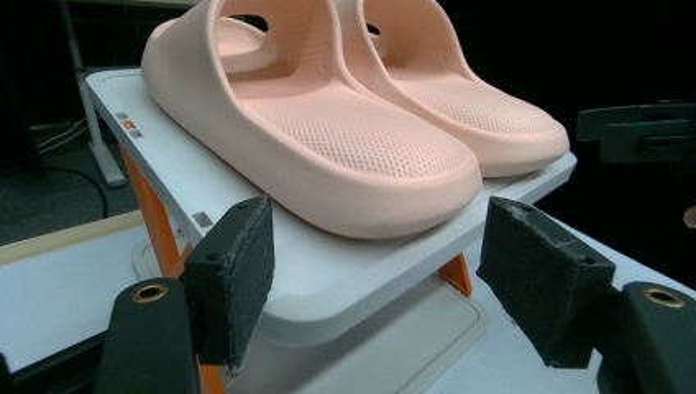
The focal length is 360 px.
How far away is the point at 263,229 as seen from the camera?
0.09 m

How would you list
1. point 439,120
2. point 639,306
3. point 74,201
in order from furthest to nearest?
point 74,201, point 439,120, point 639,306

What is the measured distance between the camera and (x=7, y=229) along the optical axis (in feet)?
4.04

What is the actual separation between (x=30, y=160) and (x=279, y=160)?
1.56m

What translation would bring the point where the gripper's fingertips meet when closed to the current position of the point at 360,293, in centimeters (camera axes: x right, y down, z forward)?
(-0.6, 2.4, 0.2)

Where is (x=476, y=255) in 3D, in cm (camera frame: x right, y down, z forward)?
(15.1, 6.8, 41.8)

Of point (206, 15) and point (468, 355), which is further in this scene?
point (468, 355)

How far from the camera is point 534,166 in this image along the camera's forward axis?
192 millimetres

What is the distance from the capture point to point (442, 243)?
14.2cm

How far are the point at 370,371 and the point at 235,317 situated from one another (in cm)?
23.2

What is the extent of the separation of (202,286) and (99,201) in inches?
65.65

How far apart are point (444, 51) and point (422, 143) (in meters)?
0.14

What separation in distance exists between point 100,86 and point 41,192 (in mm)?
1582

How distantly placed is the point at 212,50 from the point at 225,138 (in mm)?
37

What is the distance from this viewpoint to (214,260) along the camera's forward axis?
0.07 meters

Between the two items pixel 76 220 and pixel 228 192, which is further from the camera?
pixel 76 220

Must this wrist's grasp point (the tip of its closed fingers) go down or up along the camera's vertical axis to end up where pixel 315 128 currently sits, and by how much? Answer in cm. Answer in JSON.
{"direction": "up", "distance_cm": 3.7}

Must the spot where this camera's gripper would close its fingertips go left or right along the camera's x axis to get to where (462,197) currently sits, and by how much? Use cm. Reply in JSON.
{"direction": "right", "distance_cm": 3.8}

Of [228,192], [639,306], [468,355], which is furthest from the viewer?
[468,355]

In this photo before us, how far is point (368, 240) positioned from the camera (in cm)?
14.0

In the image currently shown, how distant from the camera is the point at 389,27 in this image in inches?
10.14

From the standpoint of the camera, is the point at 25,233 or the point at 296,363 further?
the point at 25,233

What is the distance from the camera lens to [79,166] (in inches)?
62.34

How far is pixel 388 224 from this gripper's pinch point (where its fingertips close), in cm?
1.8

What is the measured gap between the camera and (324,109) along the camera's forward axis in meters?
0.17

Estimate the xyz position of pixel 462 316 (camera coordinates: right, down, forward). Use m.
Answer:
(0.105, 0.109, 0.327)

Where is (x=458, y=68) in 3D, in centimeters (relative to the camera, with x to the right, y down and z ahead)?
(7.9, -9.2, 25.4)
